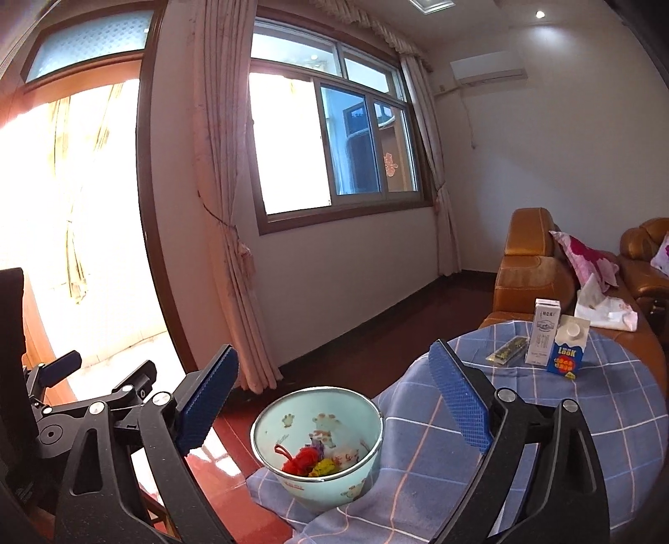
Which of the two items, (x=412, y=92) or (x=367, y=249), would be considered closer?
(x=367, y=249)

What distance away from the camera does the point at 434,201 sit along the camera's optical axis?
7.864ft

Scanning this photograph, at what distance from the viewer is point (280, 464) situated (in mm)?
393

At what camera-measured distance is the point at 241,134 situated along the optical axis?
1.006 m

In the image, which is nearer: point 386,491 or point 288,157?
point 386,491

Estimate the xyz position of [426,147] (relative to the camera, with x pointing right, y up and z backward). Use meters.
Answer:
(0.943, 1.251, -2.201)

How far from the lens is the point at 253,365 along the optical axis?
45.10 inches

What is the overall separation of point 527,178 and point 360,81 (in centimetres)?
182.6

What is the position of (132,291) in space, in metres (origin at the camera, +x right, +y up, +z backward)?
(-1.840, -0.161, -1.872)

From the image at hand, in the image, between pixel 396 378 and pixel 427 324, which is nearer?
pixel 396 378

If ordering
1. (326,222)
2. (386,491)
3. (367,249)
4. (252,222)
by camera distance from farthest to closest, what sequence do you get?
(367,249), (326,222), (252,222), (386,491)

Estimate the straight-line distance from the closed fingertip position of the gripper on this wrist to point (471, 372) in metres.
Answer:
0.069

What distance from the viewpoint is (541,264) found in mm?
964

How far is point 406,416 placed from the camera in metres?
0.352

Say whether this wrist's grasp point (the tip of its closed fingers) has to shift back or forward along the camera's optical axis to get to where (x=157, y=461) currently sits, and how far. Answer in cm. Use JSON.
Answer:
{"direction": "back", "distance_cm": 8.4}

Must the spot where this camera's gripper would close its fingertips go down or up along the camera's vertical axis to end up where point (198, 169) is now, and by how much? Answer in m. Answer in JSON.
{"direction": "up", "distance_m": 0.493}

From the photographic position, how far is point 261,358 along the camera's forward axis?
1.162m

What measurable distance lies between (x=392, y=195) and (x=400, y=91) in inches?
49.66

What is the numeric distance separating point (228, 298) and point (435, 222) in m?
2.163

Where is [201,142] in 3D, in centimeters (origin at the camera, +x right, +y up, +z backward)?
(-56.0, 57.0, -90.6)

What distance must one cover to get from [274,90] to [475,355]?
1.678 metres

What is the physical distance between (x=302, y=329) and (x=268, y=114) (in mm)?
1306

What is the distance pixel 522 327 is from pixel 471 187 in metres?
2.306

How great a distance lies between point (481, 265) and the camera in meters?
2.458

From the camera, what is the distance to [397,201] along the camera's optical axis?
80.49 inches

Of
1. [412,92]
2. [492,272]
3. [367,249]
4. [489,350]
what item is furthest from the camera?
[492,272]

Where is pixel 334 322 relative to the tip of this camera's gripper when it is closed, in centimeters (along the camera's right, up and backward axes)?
(2.3, -27.9, -154.0)
